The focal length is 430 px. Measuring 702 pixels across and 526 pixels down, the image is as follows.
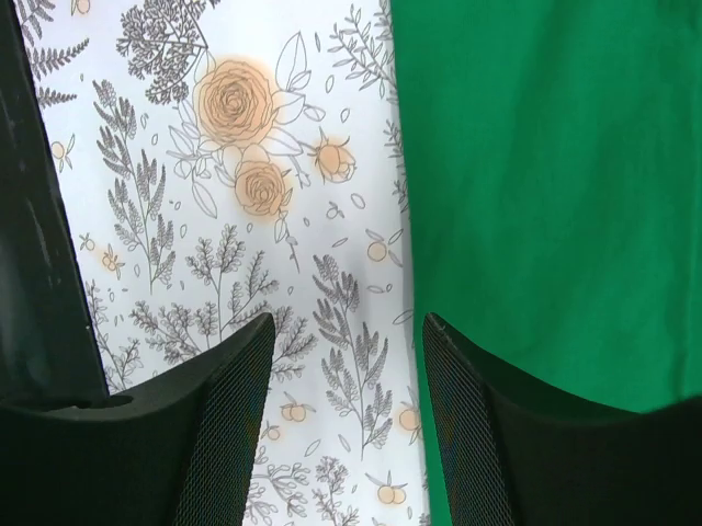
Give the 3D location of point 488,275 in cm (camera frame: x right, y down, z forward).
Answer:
(6.3, 0.4, 19.7)

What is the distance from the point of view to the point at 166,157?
21.6 cm

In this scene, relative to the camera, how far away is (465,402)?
0.094 metres

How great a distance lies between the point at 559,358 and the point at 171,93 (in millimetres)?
224

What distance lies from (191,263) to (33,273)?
0.102 m

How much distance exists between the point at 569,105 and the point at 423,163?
0.063m

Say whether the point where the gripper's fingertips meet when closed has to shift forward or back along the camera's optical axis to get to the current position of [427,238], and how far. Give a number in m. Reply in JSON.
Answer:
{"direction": "forward", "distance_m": 0.050}

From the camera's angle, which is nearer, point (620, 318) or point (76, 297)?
point (620, 318)

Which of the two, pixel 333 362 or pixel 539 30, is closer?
pixel 539 30

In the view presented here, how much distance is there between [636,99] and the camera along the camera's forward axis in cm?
17.0

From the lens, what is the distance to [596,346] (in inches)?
7.62

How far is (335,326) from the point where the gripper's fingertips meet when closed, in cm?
7.0

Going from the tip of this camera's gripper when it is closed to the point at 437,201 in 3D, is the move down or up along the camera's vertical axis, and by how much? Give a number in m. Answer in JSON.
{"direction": "up", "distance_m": 0.049}

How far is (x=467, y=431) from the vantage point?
0.303 ft

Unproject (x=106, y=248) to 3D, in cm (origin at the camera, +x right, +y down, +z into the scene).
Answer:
(-13.3, -1.1, 23.3)

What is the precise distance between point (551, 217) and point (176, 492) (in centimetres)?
17.4

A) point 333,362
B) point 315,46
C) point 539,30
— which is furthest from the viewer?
point 333,362

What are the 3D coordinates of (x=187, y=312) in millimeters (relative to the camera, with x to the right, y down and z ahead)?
(-89, 24, 232)

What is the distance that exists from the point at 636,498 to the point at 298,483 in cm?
22.9

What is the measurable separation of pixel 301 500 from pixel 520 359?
146 mm

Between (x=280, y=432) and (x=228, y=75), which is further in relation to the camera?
(x=280, y=432)

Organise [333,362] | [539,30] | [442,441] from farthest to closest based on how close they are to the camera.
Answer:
1. [333,362]
2. [539,30]
3. [442,441]

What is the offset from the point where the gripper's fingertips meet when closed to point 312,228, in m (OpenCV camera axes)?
(-0.018, -0.038, 0.061)

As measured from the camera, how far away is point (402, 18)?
0.182m

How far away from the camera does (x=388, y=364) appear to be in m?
0.217

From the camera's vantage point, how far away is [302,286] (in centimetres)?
21.7

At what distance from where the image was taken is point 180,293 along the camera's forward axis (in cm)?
23.1
